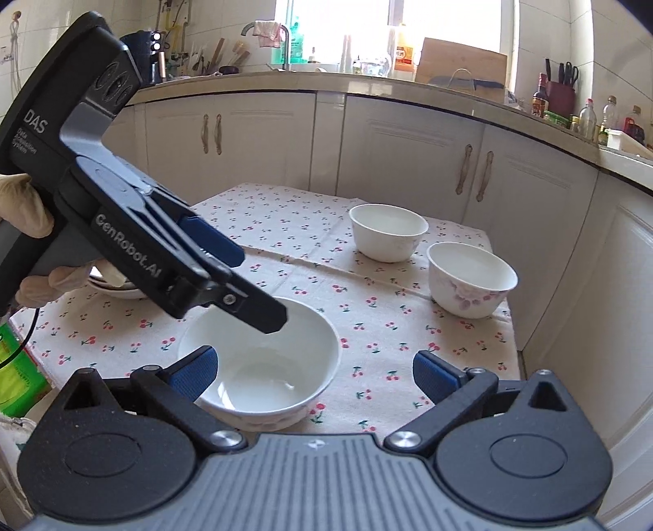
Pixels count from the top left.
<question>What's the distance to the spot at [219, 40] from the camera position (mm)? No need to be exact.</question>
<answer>1131</answer>
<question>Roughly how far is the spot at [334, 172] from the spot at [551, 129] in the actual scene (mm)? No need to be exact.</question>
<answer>627</answer>
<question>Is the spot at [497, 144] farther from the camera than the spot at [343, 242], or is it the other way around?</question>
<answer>spot at [497, 144]</answer>
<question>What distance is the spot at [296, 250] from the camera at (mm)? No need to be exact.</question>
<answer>422</answer>
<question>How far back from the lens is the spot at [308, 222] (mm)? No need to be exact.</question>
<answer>506</answer>
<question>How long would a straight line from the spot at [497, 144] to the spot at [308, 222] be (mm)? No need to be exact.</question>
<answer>557</answer>
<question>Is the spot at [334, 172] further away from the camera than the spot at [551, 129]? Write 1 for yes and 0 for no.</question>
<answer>1</answer>
